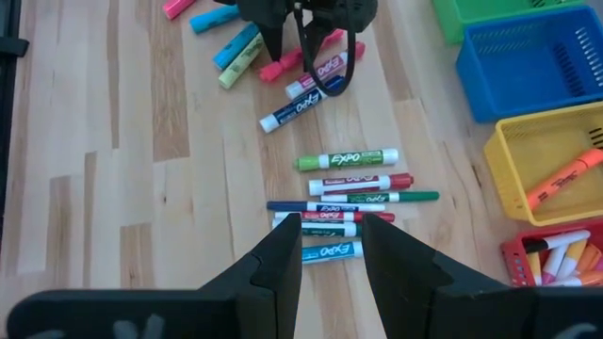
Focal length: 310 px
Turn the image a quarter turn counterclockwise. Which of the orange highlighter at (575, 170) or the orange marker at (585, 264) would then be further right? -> the orange marker
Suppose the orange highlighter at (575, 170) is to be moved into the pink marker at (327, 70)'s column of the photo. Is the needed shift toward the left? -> yes
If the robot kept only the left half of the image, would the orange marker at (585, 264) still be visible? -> no
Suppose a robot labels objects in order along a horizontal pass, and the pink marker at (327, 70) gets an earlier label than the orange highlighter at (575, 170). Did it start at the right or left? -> left
